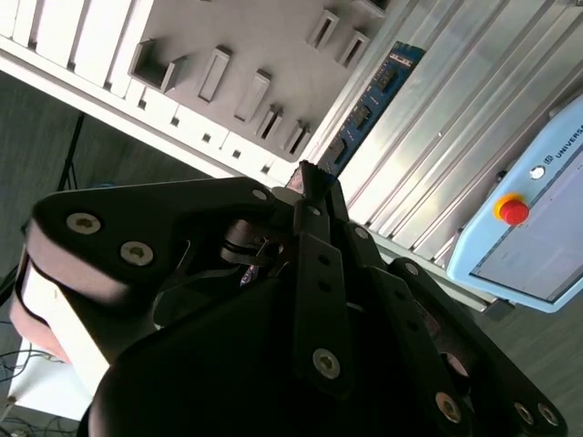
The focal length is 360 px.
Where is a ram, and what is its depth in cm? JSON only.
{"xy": [375, 96], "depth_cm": 15.1}
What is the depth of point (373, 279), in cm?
10.2
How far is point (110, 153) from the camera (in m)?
1.284
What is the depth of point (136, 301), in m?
0.072
